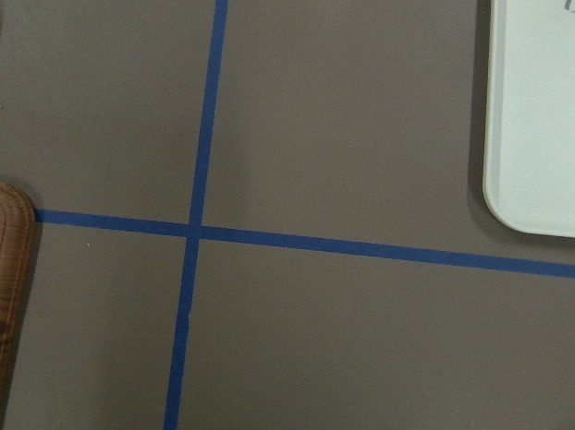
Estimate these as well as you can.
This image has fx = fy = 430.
Depth of the point at [258, 324] from the viewer, in inches? Format: JSON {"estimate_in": 12.6}
Could you tell me how far apart the point at [258, 324] and the point at [441, 70] really are, in inches? Format: JSON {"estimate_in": 9.5}
Find the depth of the point at [274, 146]. Use inches. Format: JSON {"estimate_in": 13.1}
Report the depth value at the point at [458, 10]. Use inches. Format: JSON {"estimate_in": 13.4}
Give me the direct distance from the point at [60, 313] to the point at [274, 146]. Use inches. Format: JSON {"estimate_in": 8.0}
How far off is the point at [60, 313] from whoever took this picture, in inches? Format: JSON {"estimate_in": 12.7}
For this image, determine the depth of the point at [441, 70]. Use inches. Format: JSON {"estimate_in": 13.2}
